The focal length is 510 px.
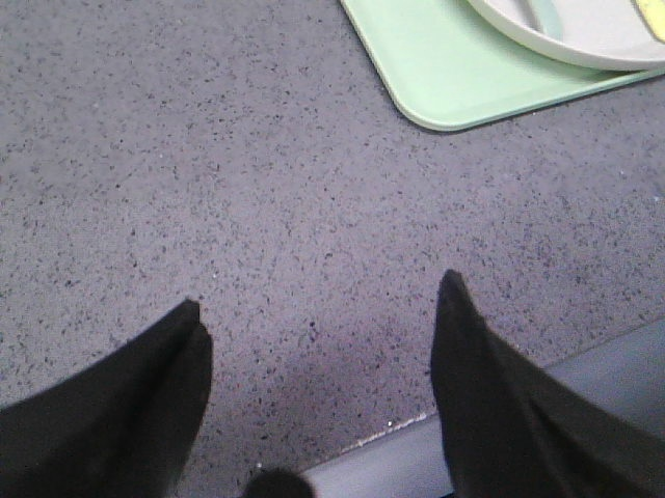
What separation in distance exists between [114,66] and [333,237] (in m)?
0.185

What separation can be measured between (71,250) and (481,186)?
0.238 m

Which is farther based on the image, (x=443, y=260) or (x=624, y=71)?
(x=624, y=71)

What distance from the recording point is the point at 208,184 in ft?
0.984

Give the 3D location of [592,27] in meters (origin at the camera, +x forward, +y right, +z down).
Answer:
(0.387, 0.195, -0.150)

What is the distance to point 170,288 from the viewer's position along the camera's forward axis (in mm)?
269

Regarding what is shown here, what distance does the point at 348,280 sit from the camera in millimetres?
279

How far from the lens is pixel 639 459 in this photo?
0.064 meters

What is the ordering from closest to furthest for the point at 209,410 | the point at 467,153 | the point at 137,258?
the point at 209,410 < the point at 137,258 < the point at 467,153

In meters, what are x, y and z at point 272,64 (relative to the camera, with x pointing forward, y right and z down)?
(0.347, -0.041, -0.109)

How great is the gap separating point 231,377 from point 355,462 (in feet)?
0.234

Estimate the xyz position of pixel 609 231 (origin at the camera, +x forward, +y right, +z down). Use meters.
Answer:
(0.308, 0.166, 0.004)

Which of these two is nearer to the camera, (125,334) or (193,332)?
(193,332)

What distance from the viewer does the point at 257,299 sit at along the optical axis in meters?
0.270

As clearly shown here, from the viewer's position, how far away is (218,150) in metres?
0.311

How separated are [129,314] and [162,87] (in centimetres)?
15.1

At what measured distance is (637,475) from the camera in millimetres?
61

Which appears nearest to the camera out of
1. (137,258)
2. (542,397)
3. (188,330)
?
(542,397)

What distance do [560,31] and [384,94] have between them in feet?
0.494

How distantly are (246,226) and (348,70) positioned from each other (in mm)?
137

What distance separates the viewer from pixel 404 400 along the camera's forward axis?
0.827 feet

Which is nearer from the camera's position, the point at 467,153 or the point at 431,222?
the point at 431,222

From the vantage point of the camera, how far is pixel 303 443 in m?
0.240
